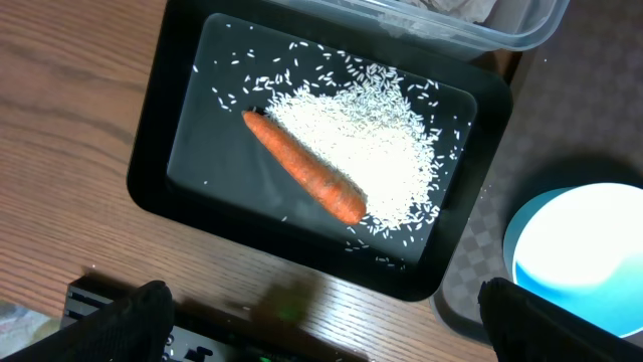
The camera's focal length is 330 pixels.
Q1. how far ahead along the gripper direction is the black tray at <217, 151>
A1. about 20.8 centimeters

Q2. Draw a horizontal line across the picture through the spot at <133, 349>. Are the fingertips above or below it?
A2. above

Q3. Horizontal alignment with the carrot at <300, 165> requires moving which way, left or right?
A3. left

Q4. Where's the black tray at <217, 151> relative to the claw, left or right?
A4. left

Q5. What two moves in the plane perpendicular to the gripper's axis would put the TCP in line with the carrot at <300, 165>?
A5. left 1.9 centimeters; down 3.5 centimeters

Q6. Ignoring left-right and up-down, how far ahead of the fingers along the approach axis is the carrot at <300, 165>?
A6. about 17.8 centimeters

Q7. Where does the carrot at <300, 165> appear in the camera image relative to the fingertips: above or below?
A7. above

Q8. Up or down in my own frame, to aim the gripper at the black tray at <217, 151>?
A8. down

